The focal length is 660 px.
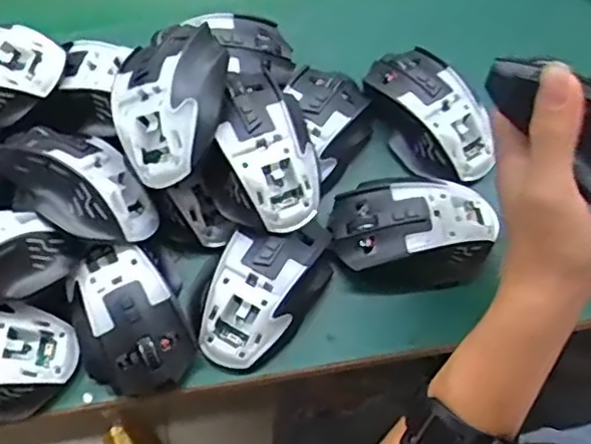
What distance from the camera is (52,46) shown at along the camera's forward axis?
0.45 m

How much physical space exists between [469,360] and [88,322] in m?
0.23

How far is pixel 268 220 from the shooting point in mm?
428

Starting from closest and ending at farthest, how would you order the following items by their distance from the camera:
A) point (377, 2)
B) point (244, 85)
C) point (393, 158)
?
point (244, 85) < point (393, 158) < point (377, 2)

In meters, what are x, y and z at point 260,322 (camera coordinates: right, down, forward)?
(-0.023, 0.065, 0.421)

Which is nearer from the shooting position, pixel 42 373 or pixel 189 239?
pixel 42 373

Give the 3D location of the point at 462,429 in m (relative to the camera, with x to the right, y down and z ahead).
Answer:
(0.090, 0.113, 0.362)

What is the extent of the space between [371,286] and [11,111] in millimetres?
279

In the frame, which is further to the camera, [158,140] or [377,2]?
[377,2]

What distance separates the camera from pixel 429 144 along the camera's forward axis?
48.7 cm

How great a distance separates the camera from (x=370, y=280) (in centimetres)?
46.4

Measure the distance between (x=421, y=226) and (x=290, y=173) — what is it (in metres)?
0.10

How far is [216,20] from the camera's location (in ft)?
1.66

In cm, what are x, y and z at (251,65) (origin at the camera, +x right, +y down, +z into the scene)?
(-3.4, -11.9, 50.2)

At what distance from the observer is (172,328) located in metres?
0.42

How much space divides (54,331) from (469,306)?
0.28 metres

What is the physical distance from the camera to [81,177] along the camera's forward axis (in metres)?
0.41

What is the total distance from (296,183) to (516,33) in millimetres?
393

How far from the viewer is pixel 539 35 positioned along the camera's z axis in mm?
693

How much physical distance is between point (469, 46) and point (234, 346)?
0.47 metres

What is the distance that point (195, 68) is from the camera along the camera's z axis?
0.43m

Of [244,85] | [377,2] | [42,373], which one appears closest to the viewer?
[42,373]

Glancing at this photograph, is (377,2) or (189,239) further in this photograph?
(377,2)
